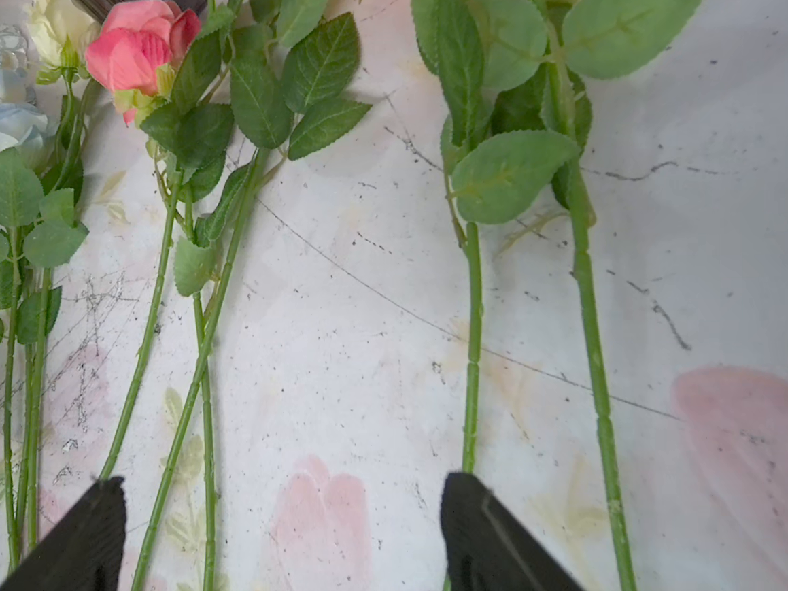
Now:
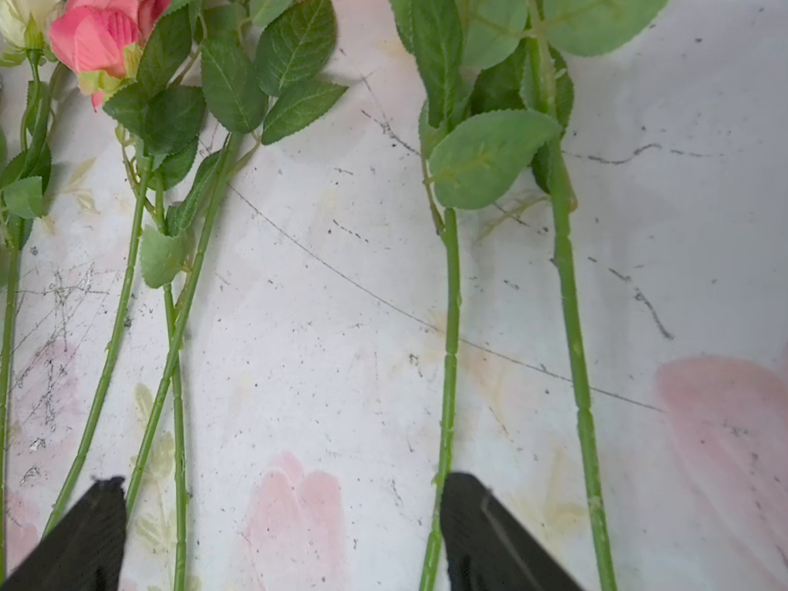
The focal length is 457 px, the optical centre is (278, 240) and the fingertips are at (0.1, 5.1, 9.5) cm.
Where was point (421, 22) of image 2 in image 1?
[445, 48]
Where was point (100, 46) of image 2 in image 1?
[134, 66]
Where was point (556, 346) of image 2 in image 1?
[576, 355]
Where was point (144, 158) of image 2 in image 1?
[175, 172]
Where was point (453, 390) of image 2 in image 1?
[475, 396]
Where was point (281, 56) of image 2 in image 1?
[306, 75]
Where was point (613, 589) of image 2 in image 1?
out of view
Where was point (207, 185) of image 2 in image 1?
[235, 198]
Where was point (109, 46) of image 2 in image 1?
[142, 66]
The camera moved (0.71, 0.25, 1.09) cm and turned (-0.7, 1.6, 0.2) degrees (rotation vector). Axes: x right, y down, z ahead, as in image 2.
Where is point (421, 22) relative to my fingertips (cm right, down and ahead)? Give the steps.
Same point in image 1: (445, 48)
Lens distortion: small
Corrected for the turn = (445, 48) rotated by (0.7, -1.6, -0.2) degrees = (431, 43)
Shift in y = 43 - 22 = 21 px
Pixels from centre = 43 - 240 = -197 px
Depth = (focal length · move down - pixels from centre · move ahead) / shift = (457 · 0.25 - (-197) · 1.09) / 21 = (114.25 - (-214.73)) / 21 = 328.98 / 21 = 15.7 cm
Right of the camera ≈ 4.9 cm
Down from the camera ≈ -7.0 cm
Offset = (right, down, depth) - fingertips = (4.9, -7.0, 15.7) - (0.1, 5.1, 9.5) = (4.8, -12.1, 6.2) cm
Would closing now pinch that exact spot? no
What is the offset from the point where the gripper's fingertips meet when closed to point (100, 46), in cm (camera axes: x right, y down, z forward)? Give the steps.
Same point in image 1: (134, 66)
Lens distortion: small
Corrected for the turn = (134, 66) rotated by (0.7, -1.6, -0.2) degrees = (118, 58)
Shift in x = 118 - 100 = 18 px
Pixels from centre = 118 - 278 = -160 px
Depth = (focal length · move right - pixels from centre · move ahead) / shift = (457 · 0.71 - (-160) · 1.09) / 18 = (324.47 - (-174.4)) / 18 = 498.87 / 18 = 27.7 cm
Right of the camera ≈ -10.8 cm
Down from the camera ≈ -10.9 cm
Offset = (right, down, depth) - fingertips = (-10.8, -10.9, 27.7) - (0.1, 5.1, 9.5) = (-10.9, -16.0, 18.2) cm
Would closing now pinch that exact spot? no
